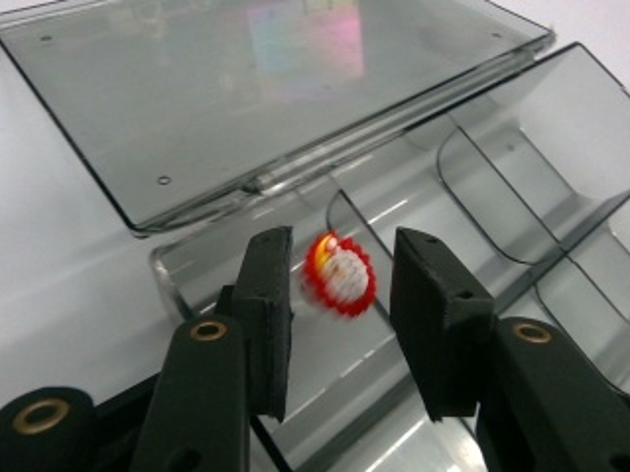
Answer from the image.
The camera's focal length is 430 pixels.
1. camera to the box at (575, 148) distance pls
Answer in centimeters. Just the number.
19.8
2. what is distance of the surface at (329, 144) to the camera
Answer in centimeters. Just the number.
11.9
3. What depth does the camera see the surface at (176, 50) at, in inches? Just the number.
6.3
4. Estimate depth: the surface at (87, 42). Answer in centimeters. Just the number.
15.5
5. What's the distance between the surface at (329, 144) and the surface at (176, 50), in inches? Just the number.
3.3
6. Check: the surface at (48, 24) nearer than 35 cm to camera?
yes
